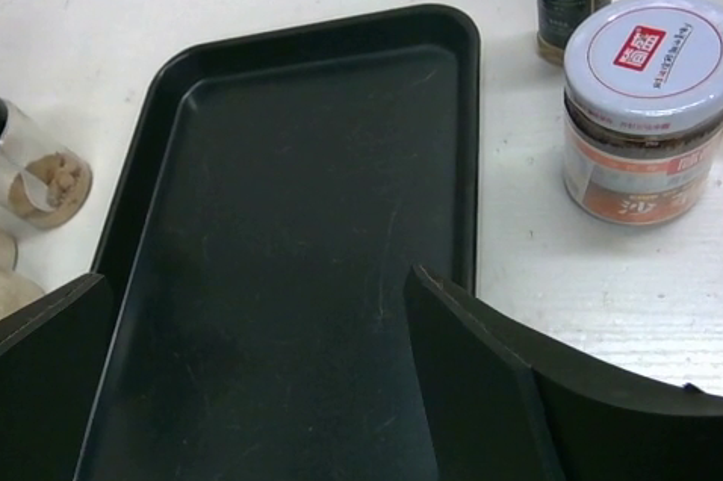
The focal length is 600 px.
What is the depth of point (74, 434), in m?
0.121
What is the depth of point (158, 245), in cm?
40.6
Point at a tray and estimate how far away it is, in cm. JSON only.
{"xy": [301, 164], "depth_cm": 39.0}
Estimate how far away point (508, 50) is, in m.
0.368
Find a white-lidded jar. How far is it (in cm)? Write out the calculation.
Position in the image: (655, 65)
Edges: (565, 78), (721, 133)
Size in the image = sqrt((721 - 565)^2 + (133 - 78)^2) = 165 px
True size: about 6.2 cm
Depth = focal length * true size / size in the image = 600 * 6.2 / 165 = 22.5 cm
